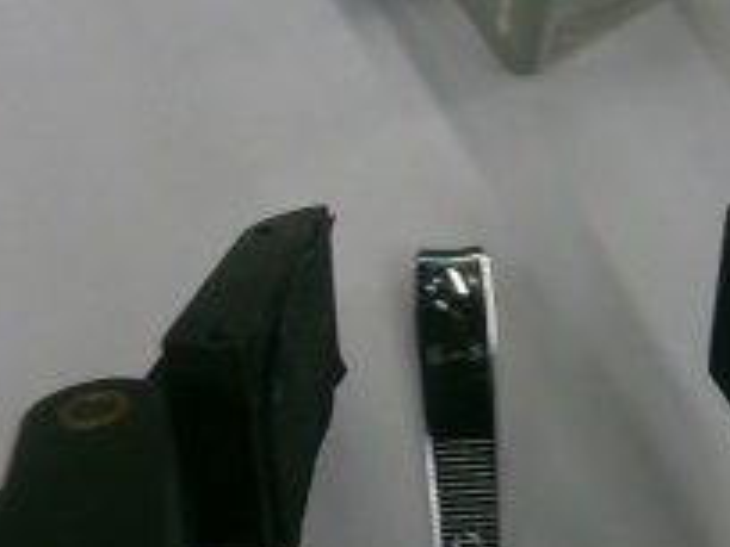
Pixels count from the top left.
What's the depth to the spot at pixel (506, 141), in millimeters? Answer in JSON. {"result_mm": 136}
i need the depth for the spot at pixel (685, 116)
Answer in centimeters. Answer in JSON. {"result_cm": 13.3}
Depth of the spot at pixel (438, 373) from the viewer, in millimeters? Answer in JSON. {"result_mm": 125}
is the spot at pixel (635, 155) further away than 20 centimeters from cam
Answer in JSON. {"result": false}
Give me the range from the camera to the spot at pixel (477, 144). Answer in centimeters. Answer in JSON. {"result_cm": 13.7}
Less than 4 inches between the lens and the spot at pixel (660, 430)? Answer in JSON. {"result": false}
